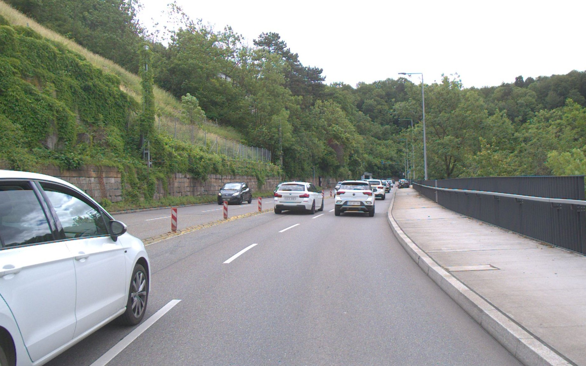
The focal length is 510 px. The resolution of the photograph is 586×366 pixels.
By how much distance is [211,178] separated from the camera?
37389 mm

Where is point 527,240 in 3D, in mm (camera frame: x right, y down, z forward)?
(4914, 1139, 10653)

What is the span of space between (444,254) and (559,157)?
1360 centimetres

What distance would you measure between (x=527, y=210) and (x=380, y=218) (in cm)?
1010

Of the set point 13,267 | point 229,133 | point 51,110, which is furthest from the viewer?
point 229,133

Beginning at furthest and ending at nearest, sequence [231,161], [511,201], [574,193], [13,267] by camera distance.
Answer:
1. [231,161]
2. [511,201]
3. [574,193]
4. [13,267]

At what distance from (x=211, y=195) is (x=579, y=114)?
78.4ft

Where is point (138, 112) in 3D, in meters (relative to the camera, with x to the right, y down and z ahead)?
(-9.71, -4.20, 32.21)

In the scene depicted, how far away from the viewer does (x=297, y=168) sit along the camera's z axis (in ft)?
214

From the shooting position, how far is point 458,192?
19.5m

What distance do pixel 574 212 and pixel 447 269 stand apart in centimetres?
295

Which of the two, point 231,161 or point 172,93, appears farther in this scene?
point 172,93

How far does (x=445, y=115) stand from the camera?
4937 cm

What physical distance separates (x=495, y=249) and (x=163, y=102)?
50524 mm

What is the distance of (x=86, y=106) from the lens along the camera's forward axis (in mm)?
26098

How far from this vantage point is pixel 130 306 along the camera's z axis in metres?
5.16

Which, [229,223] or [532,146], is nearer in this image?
[229,223]

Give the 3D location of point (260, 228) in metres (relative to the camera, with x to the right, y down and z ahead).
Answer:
(-1.07, 1.41, 16.66)

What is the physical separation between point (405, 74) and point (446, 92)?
3959 mm

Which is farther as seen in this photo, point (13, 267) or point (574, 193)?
point (574, 193)

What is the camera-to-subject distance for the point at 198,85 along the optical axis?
67.5 m

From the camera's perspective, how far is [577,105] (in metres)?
28.9

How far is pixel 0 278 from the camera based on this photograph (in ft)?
9.84
